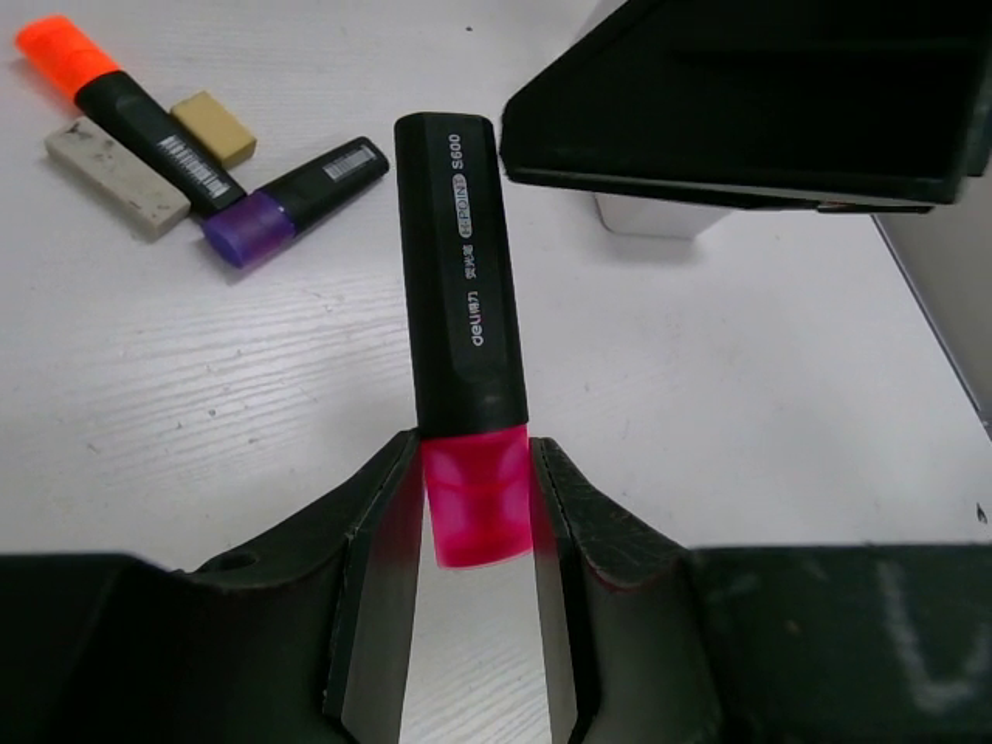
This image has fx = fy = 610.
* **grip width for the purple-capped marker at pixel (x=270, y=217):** 2.6 cm
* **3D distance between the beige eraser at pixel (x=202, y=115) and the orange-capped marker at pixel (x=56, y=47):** 5.8 cm
